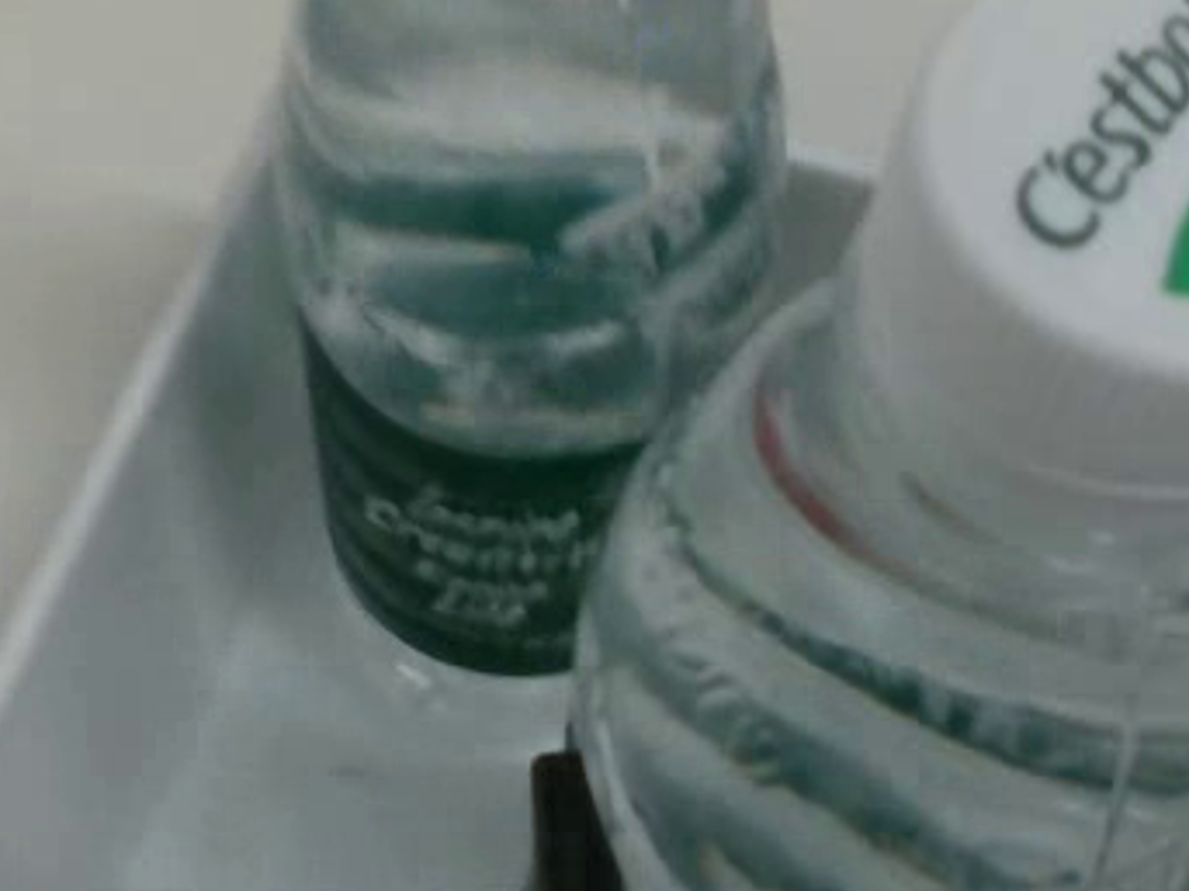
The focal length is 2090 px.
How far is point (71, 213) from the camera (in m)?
0.384
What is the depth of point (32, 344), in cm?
37.1
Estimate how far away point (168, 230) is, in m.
0.383
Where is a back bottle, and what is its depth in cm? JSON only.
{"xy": [514, 303], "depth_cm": 22.7}
